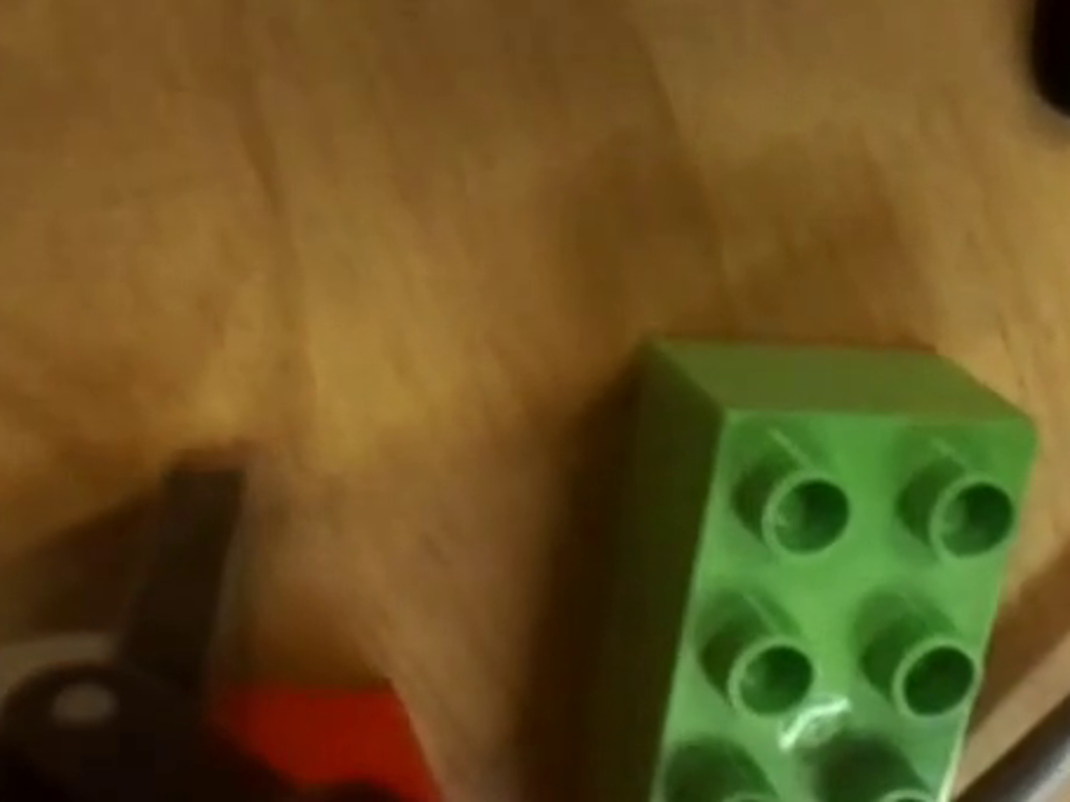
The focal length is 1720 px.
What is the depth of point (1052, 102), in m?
0.163
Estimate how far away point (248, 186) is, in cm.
15.2
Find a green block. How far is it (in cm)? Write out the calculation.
Position in the image: (824, 459)
Edge pixels: (605, 614), (981, 672)
Size in the image = √((981 − 605)² + (672 − 614)²) = 380 px
Physical size ≈ 3.5 cm
Depth = focal length × physical size ÷ size in the image = 1720 × 3.5 ÷ 380 = 15.8 cm
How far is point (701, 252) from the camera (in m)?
0.162
